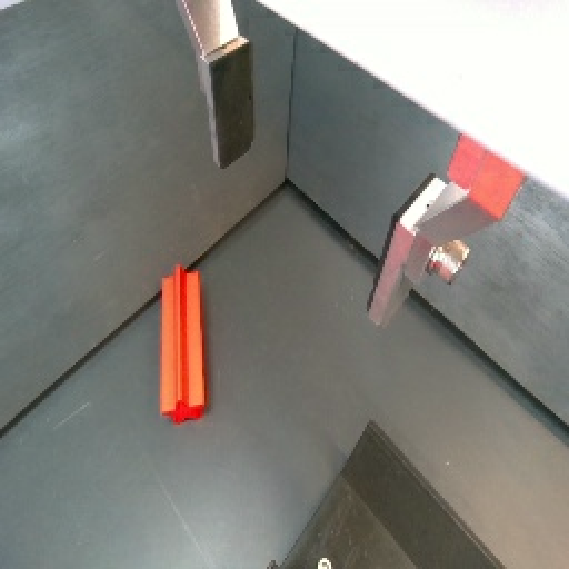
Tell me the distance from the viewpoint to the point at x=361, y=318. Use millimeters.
Approx. 333 millimeters.
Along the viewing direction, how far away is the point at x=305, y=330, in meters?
Approx. 0.327 meters.
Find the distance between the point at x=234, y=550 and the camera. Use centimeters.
Approx. 24.6 centimeters.
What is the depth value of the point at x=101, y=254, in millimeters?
Approx. 310 millimeters.
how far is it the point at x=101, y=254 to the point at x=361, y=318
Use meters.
Approx. 0.243 meters.
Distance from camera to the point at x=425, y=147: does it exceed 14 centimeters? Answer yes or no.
Yes.
